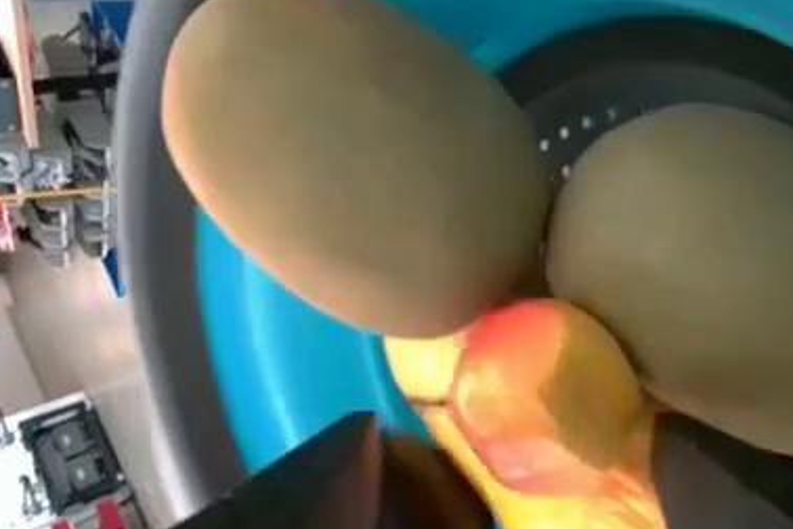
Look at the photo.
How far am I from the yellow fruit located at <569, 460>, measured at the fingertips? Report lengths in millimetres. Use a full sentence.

Distance from the claw tips to the yellow fruit located at <569, 460> is estimated at 8 mm.

